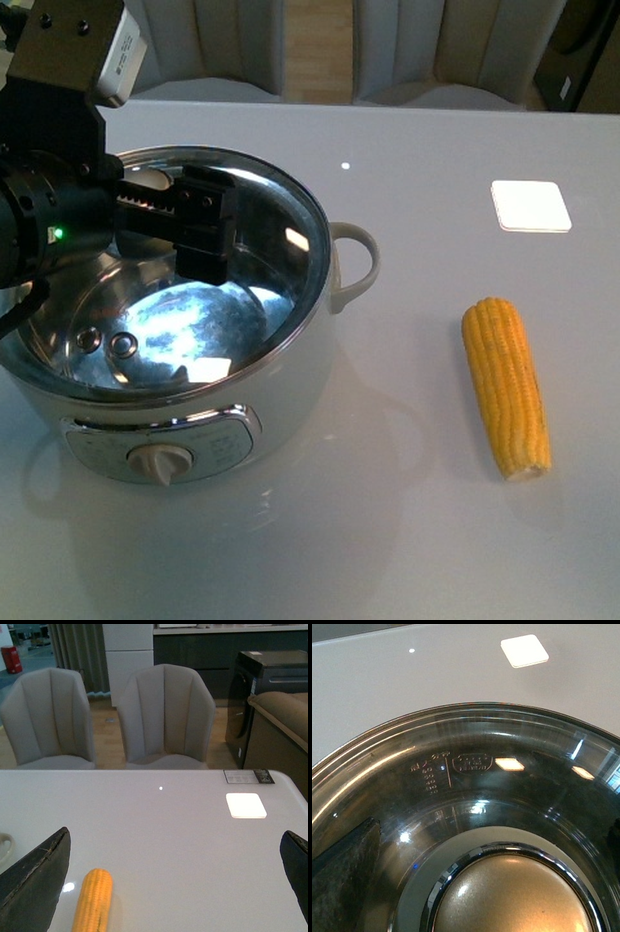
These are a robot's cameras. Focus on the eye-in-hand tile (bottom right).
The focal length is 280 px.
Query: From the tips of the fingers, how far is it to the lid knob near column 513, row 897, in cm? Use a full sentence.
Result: The straight-line distance between the gripper tips and the lid knob near column 513, row 897 is 3.3 centimetres.
